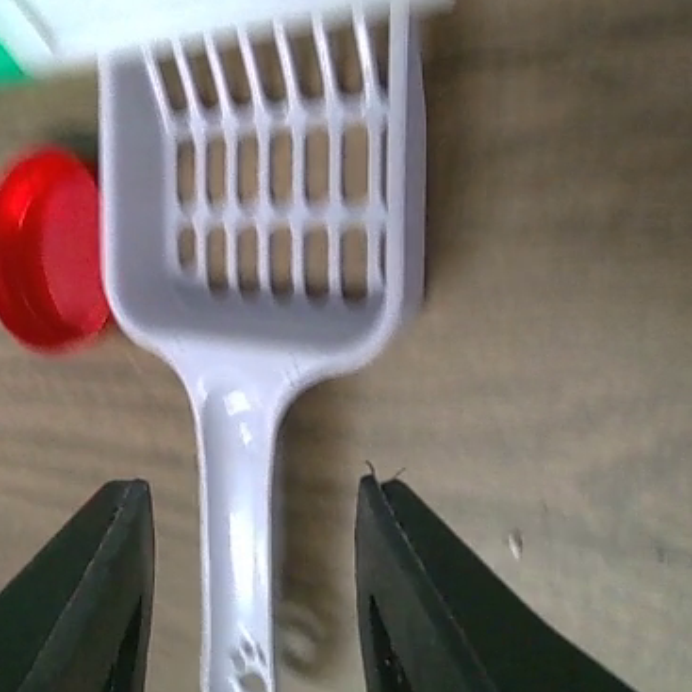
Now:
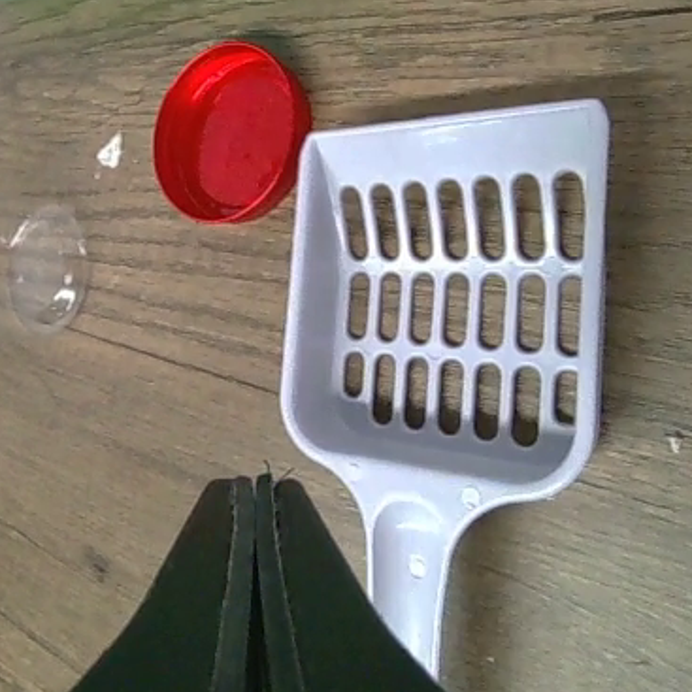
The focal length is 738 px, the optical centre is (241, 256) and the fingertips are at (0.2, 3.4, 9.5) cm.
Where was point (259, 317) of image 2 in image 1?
[101, 443]
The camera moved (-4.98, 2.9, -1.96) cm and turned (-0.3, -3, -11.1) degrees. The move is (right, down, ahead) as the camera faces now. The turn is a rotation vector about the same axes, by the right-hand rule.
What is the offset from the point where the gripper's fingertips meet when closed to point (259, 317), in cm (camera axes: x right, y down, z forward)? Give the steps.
Same point in image 1: (101, 443)
Lens distortion: small
With the camera's turn undone = (101, 443) rotated by (0.3, 3, 11.1) degrees = (108, 411)
Shift in x = 108 - 259 = -151 px
Pixels from centre = 108 - 241 = -133 px
Depth = (focal length * move right - pixels from centre * move ahead) / shift = (738 * (-4.98) - (-133) * (-1.96)) / (-151) = (-3675.24 - 260.68) / (-151) = -3935.92 / (-151) = 26.1 cm
Right of the camera = (x - centre x) * depth / focal length = (259 - 241) * 26.1 / 738 = 0.6 cm
Down from the camera = (y - centre y) * depth / focal length = (317 - 256) * 26.1 / 738 = 2.2 cm
From the fingertips = (right, down, depth) - fingertips = (0.6, 2.2, 26.1) - (0.2, 3.4, 9.5) = (0.4, -1.2, 16.6) cm
Is that point where the fingertips would close? no
